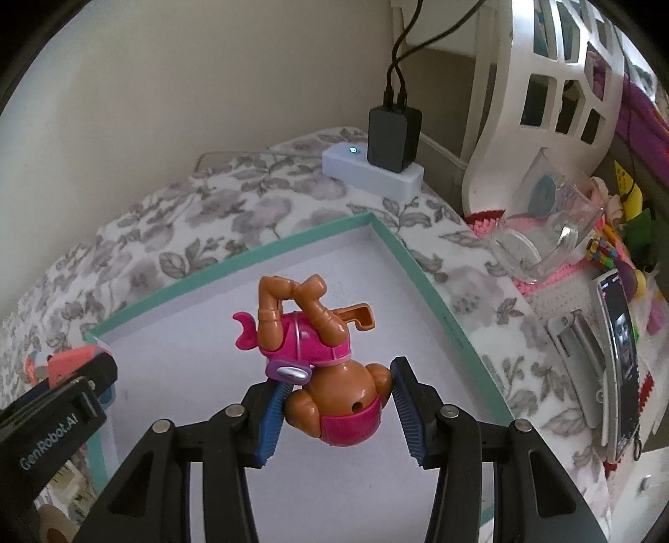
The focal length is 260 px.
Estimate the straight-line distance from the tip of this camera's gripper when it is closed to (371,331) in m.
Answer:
0.053

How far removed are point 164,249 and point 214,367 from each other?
166 millimetres

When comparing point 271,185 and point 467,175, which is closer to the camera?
point 467,175

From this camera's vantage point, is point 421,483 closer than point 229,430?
No

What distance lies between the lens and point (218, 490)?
4.3 cm

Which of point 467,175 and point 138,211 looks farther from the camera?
point 138,211

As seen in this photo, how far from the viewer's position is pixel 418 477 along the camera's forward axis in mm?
122

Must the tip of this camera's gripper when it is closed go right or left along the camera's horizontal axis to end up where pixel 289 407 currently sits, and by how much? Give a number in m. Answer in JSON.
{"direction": "left", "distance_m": 0.021}

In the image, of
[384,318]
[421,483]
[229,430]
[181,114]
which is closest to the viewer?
[229,430]

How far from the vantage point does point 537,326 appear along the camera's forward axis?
0.557ft

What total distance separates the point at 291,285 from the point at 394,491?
13.4 cm

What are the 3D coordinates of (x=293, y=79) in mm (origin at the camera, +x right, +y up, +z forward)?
(-73, 346, 302)

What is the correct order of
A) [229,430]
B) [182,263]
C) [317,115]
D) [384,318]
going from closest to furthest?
1. [229,430]
2. [384,318]
3. [182,263]
4. [317,115]

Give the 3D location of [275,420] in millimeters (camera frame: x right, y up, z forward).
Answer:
(-23, -45, 84)

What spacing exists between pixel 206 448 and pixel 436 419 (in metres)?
0.071

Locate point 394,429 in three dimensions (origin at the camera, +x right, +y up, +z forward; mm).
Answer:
(34, -82, 140)

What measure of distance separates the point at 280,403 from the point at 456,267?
18.1 centimetres

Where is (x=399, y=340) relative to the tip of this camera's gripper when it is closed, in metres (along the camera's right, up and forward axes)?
(0.041, 0.005, 0.043)

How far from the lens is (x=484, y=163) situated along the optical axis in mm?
207

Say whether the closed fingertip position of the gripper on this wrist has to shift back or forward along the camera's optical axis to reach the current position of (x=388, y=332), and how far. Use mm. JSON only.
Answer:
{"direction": "forward", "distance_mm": 47}

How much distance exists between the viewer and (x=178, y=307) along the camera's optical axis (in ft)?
0.619

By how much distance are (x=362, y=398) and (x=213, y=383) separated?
0.122 meters

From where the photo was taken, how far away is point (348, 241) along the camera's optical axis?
214 millimetres

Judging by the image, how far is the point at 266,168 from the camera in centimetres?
30.9

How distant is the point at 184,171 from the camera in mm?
344

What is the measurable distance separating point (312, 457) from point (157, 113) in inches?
18.84

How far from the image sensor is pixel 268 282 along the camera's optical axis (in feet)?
0.286
